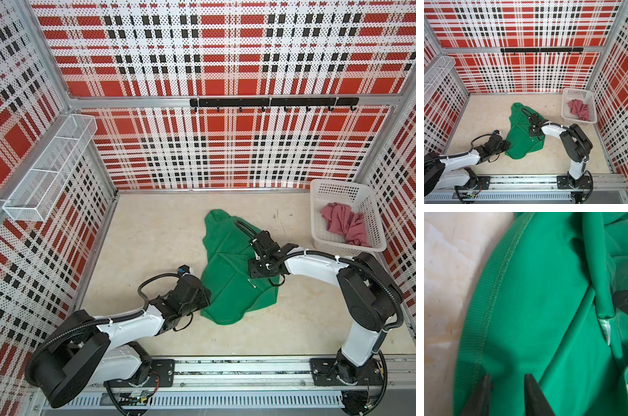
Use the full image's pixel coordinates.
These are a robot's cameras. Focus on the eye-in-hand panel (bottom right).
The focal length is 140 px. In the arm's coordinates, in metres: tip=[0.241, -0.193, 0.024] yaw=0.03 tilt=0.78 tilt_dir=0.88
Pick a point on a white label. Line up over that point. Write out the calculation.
White label: at (606, 331)
Where the gripper would land: (500, 380)
Gap right in the picture: about 0.152 m
Gap up in the picture: about 0.024 m
Picture right, in the arm's axes = (cos(yaw), sin(yaw)) = (cos(0.03), sin(0.03)) = (1.000, 0.030)
Picture up, in the arm's axes = (-sin(yaw), cos(yaw)) = (-0.030, 1.000)
Move = gap right * picture right + gap up * picture up = 0.152 * (1.000, 0.030) + 0.024 * (-0.030, 1.000) = (0.151, 0.029) m
Goal = tip + move = (0.241, -0.193) + (0.151, 0.029) = (0.392, -0.164) m
Distance to move = sqrt(0.151^2 + 0.029^2) = 0.154 m
Lined up before moving (within 0.02 m)? 0.154 >= 0.02, so no
